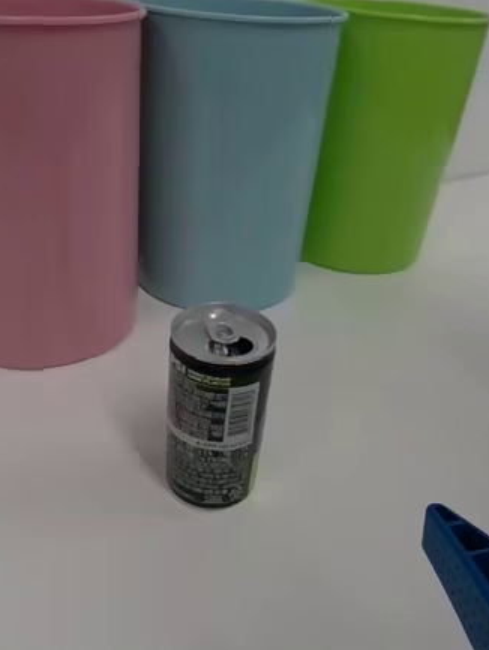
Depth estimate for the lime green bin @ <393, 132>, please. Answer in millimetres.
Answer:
520 millimeters.
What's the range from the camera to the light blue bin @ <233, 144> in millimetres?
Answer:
428 millimeters.
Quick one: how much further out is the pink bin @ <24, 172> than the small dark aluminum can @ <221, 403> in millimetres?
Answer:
64 millimeters.
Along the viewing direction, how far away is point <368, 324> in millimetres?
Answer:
516 millimeters.
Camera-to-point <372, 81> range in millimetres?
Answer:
499 millimeters.
